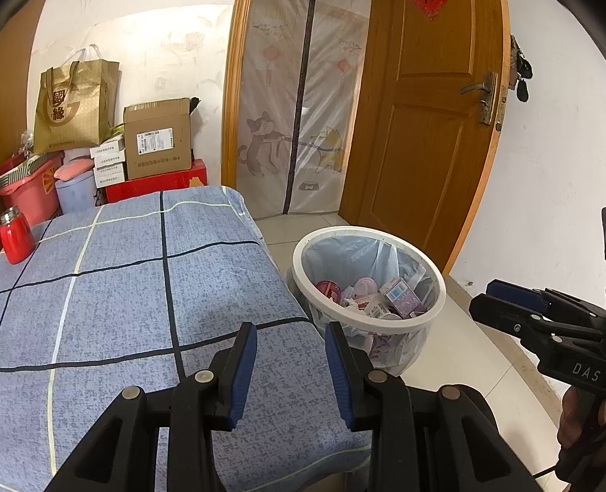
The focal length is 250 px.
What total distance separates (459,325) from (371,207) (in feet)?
2.53

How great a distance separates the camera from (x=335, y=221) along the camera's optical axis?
5.494ft

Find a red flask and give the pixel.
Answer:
[16,237]

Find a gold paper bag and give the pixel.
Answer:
(74,109)

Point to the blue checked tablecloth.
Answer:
(113, 288)

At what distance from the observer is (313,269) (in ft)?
1.43

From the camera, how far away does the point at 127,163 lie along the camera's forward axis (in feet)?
2.20

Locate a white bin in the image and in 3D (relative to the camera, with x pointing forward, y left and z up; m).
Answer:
(438,288), at (0.336, -0.207, -0.061)

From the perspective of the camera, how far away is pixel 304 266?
39.7cm

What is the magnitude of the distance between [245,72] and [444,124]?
96.1cm

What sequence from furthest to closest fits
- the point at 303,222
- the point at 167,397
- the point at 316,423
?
the point at 303,222
the point at 316,423
the point at 167,397

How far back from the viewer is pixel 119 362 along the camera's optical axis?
0.17m

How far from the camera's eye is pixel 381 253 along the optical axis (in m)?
0.46

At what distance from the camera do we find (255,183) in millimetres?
1425

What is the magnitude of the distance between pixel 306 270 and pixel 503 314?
322 millimetres

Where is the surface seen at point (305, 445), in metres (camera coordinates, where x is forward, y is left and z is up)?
(0.149, -0.003, -0.155)

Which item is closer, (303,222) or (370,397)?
(370,397)

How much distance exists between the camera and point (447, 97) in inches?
26.22

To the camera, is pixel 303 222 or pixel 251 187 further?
pixel 303 222

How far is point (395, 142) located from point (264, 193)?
0.82 m

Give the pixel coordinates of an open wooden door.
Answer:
(430, 113)

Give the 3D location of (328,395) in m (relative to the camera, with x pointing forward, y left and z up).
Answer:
(0.192, -0.024, -0.131)
